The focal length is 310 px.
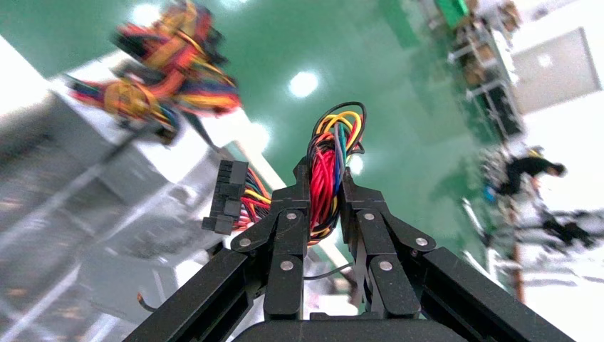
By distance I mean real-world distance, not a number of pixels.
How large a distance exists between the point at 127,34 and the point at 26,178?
222mm

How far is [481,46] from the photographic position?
425.6 cm

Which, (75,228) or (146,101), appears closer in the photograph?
(146,101)

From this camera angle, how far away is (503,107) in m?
4.875

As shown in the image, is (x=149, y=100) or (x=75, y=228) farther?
(x=75, y=228)

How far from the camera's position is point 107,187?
0.443m

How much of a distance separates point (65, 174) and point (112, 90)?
0.215 metres

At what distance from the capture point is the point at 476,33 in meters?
4.176

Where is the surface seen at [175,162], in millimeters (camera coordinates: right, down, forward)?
(-165, -16, 399)

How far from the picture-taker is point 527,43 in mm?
4432

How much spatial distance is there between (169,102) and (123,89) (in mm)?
53

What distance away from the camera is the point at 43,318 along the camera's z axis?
1.191 ft

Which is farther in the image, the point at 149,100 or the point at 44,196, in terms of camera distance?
the point at 44,196

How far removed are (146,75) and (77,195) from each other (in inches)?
8.38

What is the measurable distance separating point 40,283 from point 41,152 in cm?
16.4

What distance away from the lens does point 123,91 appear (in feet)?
0.921

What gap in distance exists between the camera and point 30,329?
1.159 feet

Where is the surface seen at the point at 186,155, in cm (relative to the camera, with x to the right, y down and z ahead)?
(-15.7, -2.5, 41.5)

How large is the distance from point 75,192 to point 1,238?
8.8 centimetres

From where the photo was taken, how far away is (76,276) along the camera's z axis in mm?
396

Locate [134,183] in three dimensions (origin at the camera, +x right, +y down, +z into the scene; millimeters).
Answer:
(-226, 12, 414)
